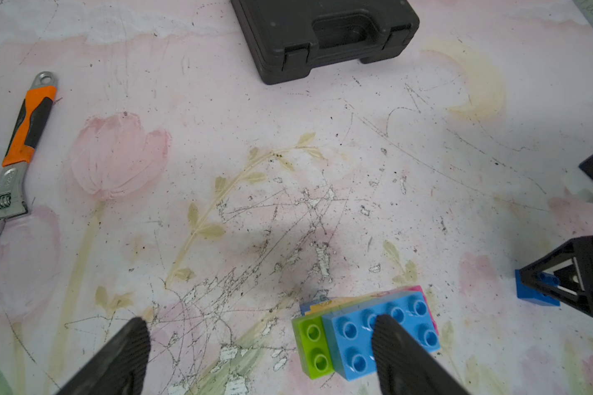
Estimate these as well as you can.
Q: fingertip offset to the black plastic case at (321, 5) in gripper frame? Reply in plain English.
8.1 cm to the right, 10.9 cm up and 36.2 cm forward from the fingertips.
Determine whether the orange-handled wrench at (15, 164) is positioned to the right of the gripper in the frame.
no
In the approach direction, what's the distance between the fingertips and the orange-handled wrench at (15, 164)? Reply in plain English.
About 21.0 cm, forward only.
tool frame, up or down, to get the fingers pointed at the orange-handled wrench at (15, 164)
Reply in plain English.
In the gripper's own frame, pointing straight at the orange-handled wrench at (15, 164) requires the gripper to move down.
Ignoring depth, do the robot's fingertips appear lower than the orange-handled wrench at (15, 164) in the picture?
Yes.
